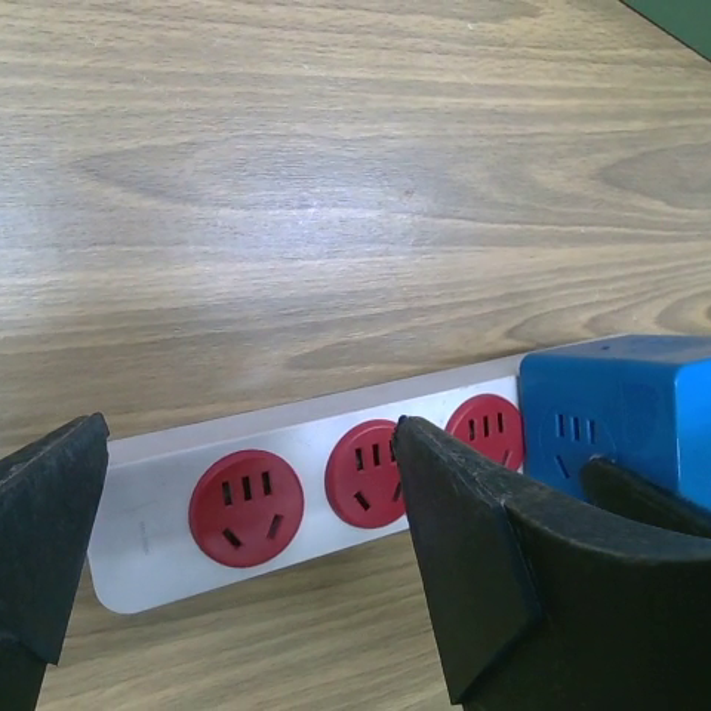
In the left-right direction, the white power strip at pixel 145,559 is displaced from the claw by 3.2 cm left.
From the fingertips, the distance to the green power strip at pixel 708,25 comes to 26.9 cm.
